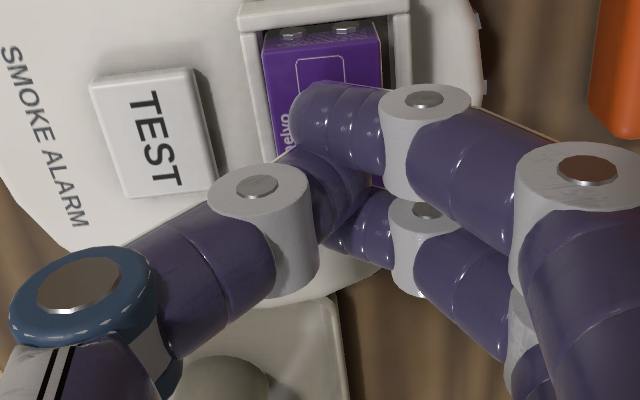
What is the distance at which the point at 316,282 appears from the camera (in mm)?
182

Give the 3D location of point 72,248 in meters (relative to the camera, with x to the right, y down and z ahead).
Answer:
(-0.073, 0.014, 0.173)

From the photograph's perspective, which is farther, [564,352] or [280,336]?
[280,336]

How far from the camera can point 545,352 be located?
6.3cm

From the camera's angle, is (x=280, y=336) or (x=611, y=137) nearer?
(x=611, y=137)

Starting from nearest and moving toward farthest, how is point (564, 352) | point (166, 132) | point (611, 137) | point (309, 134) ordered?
point (564, 352)
point (309, 134)
point (166, 132)
point (611, 137)

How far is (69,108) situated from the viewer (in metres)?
0.15

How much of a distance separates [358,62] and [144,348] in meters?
0.07

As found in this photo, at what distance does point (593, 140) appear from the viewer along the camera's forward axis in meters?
0.18

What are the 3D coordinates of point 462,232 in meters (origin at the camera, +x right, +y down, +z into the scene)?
(0.026, 0.006, 0.106)

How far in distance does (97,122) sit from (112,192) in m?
0.02

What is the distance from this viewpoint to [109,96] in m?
0.14

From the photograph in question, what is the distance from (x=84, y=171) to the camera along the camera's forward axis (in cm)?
16.0

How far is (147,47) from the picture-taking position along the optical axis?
142 millimetres

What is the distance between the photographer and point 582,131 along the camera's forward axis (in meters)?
0.18

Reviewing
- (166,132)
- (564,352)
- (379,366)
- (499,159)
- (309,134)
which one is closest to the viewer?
(564,352)

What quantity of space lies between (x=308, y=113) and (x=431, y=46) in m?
0.05

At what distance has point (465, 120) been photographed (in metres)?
0.09

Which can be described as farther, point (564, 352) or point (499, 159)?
point (499, 159)

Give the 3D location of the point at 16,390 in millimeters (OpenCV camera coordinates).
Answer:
(-35, 22, 68)

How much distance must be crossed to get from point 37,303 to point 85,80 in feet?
0.27

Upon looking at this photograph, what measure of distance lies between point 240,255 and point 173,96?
6.4 centimetres

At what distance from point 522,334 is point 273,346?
14.9 centimetres
